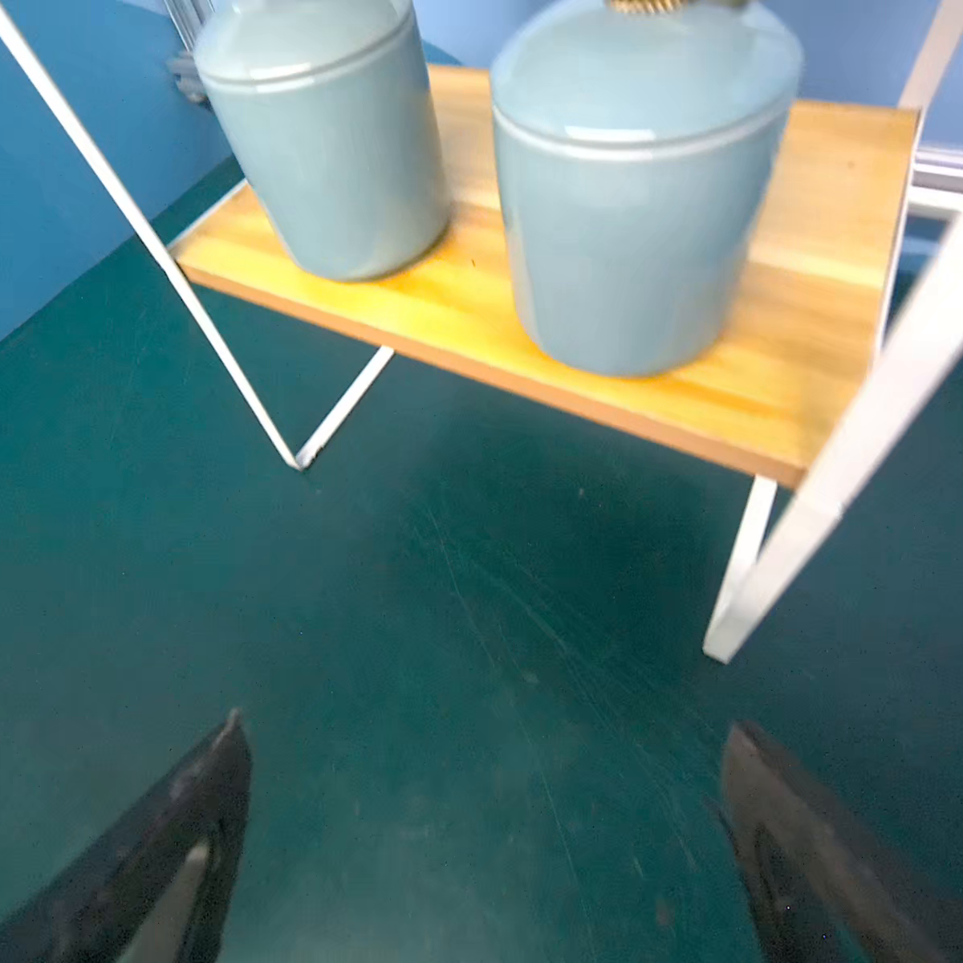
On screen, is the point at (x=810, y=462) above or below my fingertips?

above

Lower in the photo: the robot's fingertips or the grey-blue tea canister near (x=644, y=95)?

the robot's fingertips

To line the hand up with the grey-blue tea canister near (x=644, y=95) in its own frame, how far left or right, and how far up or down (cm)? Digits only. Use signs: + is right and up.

[+3.8, +10.2]

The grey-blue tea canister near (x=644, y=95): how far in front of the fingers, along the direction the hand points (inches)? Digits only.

3.3

